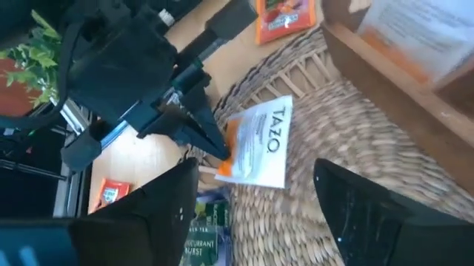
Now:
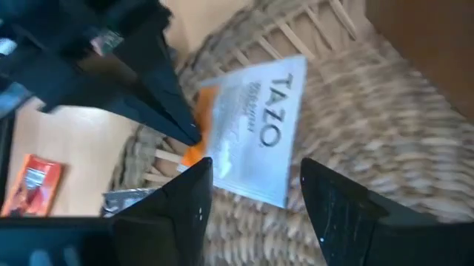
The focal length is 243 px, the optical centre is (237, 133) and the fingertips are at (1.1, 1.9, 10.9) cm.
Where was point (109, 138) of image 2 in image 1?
[164, 162]
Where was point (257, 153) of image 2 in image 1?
[266, 157]
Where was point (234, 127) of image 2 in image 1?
[251, 143]
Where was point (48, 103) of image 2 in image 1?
[141, 133]
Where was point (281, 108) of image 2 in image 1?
[279, 127]
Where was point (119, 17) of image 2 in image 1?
[180, 81]
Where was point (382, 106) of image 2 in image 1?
[347, 123]
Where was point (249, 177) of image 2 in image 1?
[261, 175]
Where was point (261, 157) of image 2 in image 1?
[268, 159]
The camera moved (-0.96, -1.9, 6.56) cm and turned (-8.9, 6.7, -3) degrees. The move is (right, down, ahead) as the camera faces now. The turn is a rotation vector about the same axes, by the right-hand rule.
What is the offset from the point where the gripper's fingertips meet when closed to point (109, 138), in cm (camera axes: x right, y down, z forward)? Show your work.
In image 1: (164, 162)
Lens distortion: small
Corrected for the turn = (164, 162) rotated by (8.9, -6.7, 3) degrees = (132, 120)
Disparity in x = 132 - 109 = 23 px
Pixels from centre = 132 - 237 = -105 px
Depth = (focal length * move right - pixels from centre * move ahead) / disparity = (243 * (-0.96) - (-105) * 6.56) / 23 = (-233.28 - (-688.8)) / 23 = 455.52 / 23 = 19.8 cm
Right of the camera ≈ -10.6 cm
Down from the camera ≈ 0.4 cm
Offset = (right, down, depth) - fingertips = (-10.6, 0.4, 19.8) - (1.1, 1.9, 10.9) = (-11.7, -1.5, 8.9) cm
Would closing now pinch that exact spot? no
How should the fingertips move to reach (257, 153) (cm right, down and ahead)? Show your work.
In image 1: (266, 157)
Lens distortion: small
Corrected for the turn = (266, 157) rotated by (8.9, -6.7, 3) degrees = (237, 120)
Disparity in y = 120 - 153 = -33 px
Pixels from centre = 120 - 133 = -13 px
Depth = (focal length * move down - pixels from centre * move ahead) / disparity = (243 * (-1.9) - (-13) * 6.56) / (-33) = (-461.7 - (-85.28)) / (-33) = -376.42 / (-33) = 11.4 cm
Right of the camera = (x - centre x) * depth / focal length = (257 - 237) * 11.4 / 243 = 0.9 cm
Down from the camera = (y - centre y) * depth / focal length = (153 - 133) * 11.4 / 243 = 0.9 cm
Offset = (right, down, depth) - fingertips = (0.9, 0.9, 11.4) - (1.1, 1.9, 10.9) = (-0.2, -1.0, 0.5) cm
Would closing now pinch that exact spot? maybe
